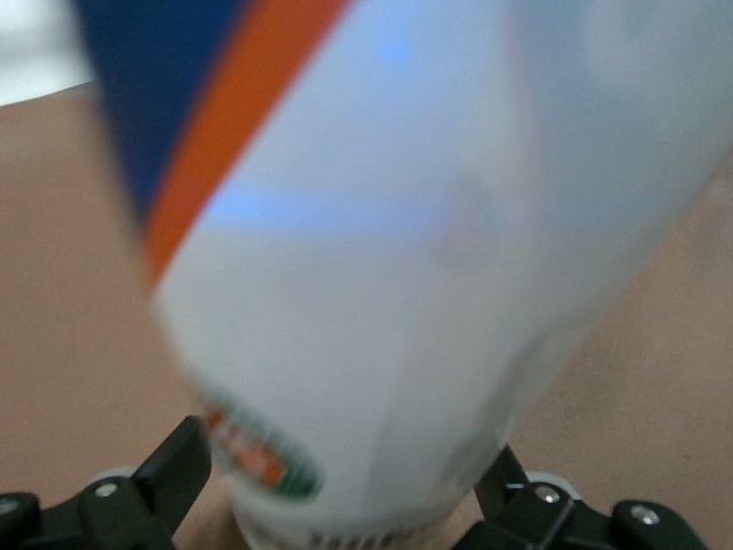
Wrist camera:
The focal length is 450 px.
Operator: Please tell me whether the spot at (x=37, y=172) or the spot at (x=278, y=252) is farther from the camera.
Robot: The spot at (x=37, y=172).
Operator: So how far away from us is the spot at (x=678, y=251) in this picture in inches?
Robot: Around 12.0 inches.
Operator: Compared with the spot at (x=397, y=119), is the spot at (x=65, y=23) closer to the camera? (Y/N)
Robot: N.
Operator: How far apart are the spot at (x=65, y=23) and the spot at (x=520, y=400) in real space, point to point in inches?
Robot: Around 25.0 inches.
